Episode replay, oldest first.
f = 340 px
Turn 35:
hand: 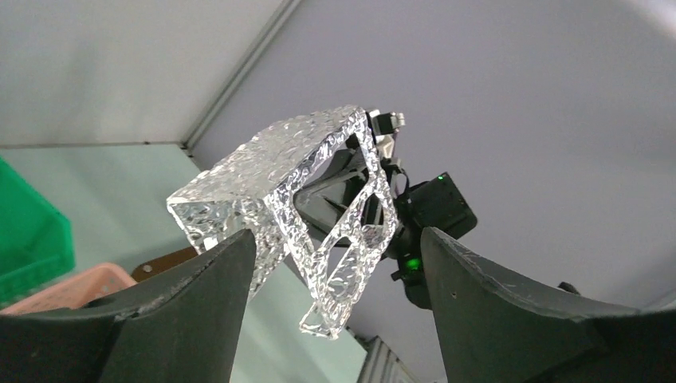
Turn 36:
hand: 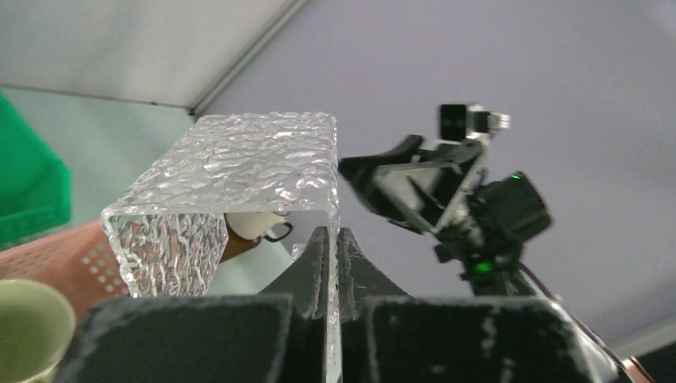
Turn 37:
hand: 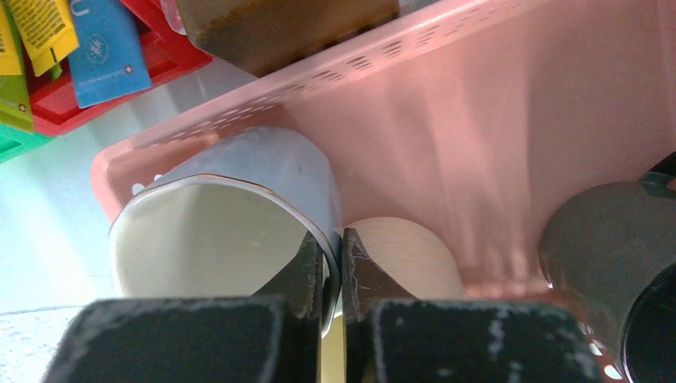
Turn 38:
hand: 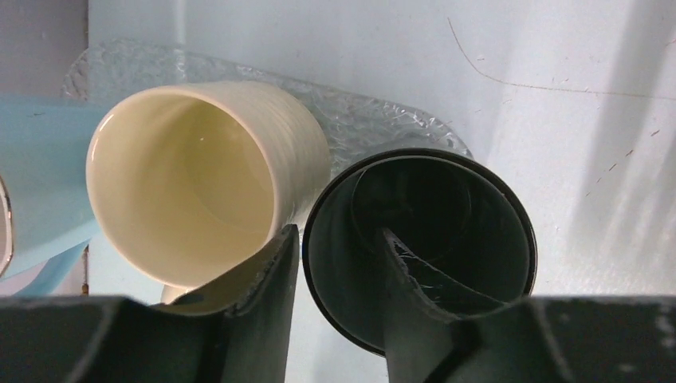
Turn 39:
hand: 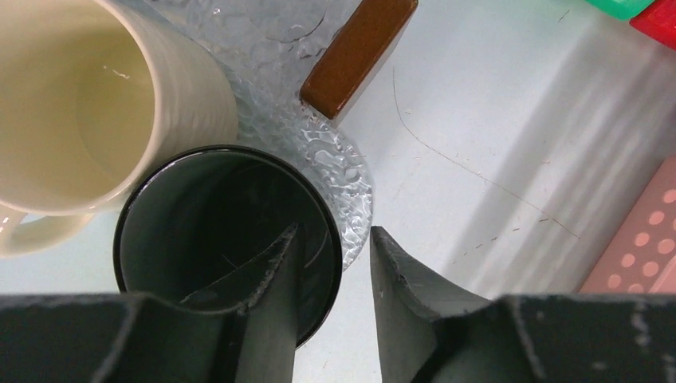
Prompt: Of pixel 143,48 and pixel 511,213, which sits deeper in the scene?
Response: pixel 511,213

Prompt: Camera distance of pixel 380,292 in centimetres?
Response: 11.8

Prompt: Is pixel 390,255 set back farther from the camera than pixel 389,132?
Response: nope

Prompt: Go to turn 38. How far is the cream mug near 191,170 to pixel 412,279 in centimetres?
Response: 18.4

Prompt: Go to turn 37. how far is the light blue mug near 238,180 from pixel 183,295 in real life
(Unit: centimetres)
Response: 7.0

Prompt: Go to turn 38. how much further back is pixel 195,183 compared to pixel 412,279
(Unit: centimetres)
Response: 14.0

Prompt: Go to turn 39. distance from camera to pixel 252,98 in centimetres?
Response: 21.3

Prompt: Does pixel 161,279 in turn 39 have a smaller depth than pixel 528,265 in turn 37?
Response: yep

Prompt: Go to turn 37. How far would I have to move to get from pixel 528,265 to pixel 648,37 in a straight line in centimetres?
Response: 14.2

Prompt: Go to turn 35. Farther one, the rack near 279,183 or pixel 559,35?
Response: pixel 559,35

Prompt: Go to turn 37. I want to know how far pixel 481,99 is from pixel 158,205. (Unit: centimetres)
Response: 17.5

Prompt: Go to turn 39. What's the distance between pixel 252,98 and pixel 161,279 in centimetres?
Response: 11.7

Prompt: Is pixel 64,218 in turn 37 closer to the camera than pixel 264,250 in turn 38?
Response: nope

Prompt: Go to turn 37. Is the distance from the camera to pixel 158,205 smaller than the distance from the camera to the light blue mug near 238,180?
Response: nope

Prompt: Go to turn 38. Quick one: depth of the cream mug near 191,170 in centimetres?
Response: 22.5

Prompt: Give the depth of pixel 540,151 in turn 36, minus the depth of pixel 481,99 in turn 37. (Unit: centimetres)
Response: 52.5

